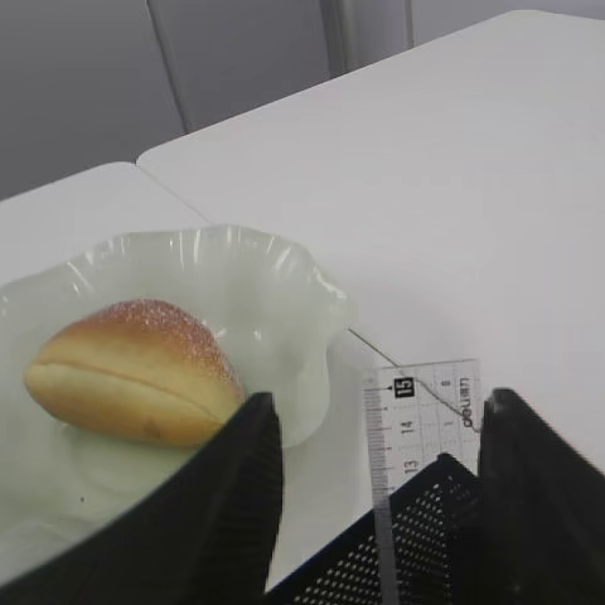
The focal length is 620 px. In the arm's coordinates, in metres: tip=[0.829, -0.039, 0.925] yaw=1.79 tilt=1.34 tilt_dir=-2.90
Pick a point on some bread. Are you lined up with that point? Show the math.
Bread: at (134, 371)
Spot straight below the gripper: (399, 594)
Offset right in the image ≈ -0.120 m
Offset up in the image ≈ 0.123 m
Image right, in the arm's axes = (cos(yaw), sin(yaw)) = (cos(1.79), sin(1.79)) = (-0.217, 0.976)
Image up, in the arm's axes = (-sin(yaw), cos(yaw)) = (-0.976, -0.217)
Move = offset right · image right + offset up · image up = -0.120 · (-0.217, 0.976) + 0.123 · (-0.976, -0.217) = (-0.094, -0.144) m
Target = tip + move = (0.829, -0.039) + (-0.094, -0.144) = (0.735, -0.183) m
Distance to move = √((-0.094)² + (-0.144)²) = 0.172 m
Lined up (within 0.02 m)? 0.172 ≥ 0.02, so no
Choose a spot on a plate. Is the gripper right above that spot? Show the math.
Plate: at (282, 304)
Spot straight below the gripper: (399, 594)
Offset right in the image ≈ -0.064 m
Offset up in the image ≈ 0.197 m
Image right, in the arm's axes = (cos(yaw), sin(yaw)) = (cos(1.79), sin(1.79)) = (-0.217, 0.976)
Image up, in the arm's axes = (-sin(yaw), cos(yaw)) = (-0.976, -0.217)
Move = offset right · image right + offset up · image up = -0.064 · (-0.217, 0.976) + 0.197 · (-0.976, -0.217) = (-0.178, -0.105) m
Target = tip + move = (0.829, -0.039) + (-0.178, -0.105) = (0.651, -0.144) m
Distance to move = √((-0.178)² + (-0.105)²) = 0.207 m
Lined up (within 0.02 m)? 0.207 ≥ 0.02, so no
